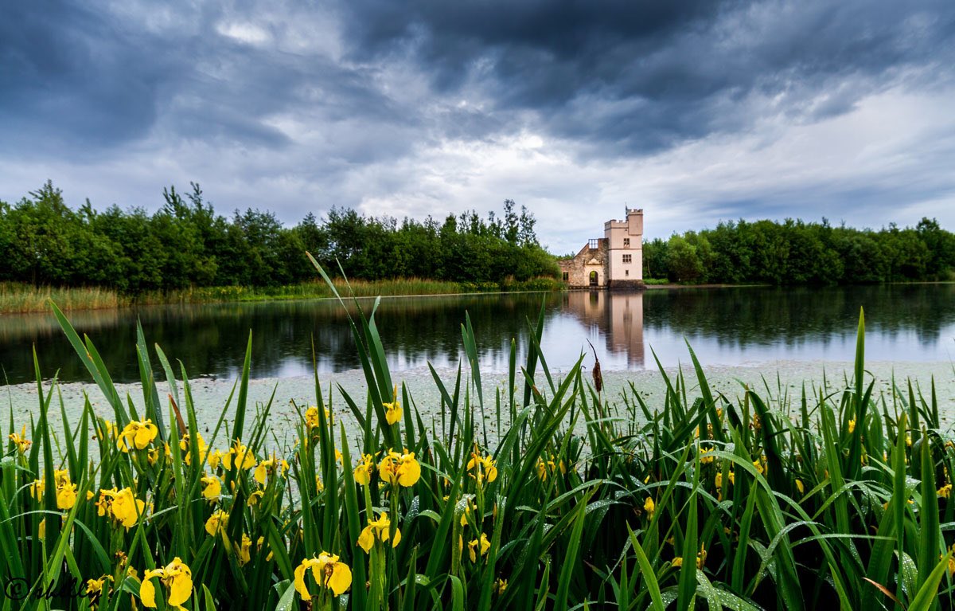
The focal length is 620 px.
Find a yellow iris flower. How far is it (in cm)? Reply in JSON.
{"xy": [324, 574], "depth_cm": 95.5}
